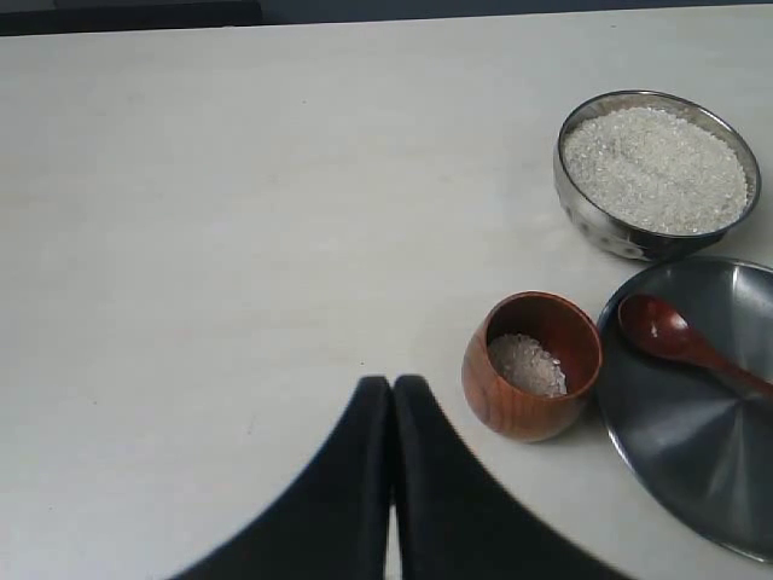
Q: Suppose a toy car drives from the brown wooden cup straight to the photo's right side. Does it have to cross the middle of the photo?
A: No
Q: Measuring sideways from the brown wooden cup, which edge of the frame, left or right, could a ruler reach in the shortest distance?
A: Right
